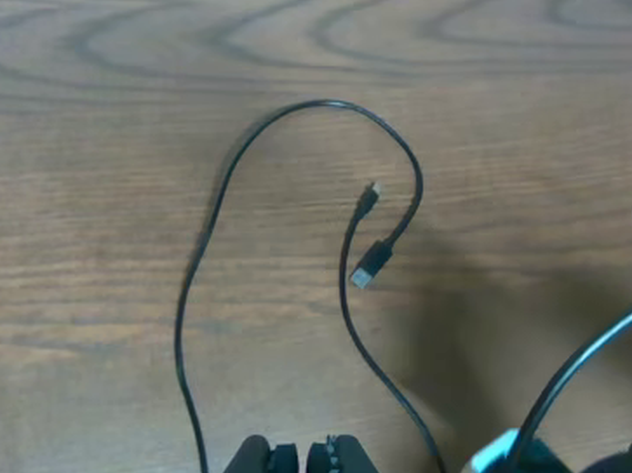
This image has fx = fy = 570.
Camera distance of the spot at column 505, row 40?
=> 54.9 cm
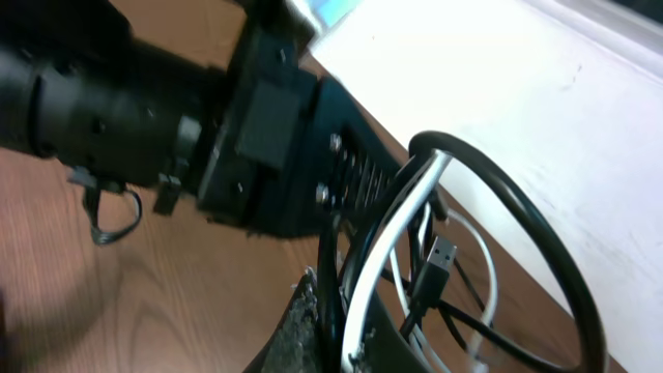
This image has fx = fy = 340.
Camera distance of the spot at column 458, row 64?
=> 55.0 cm
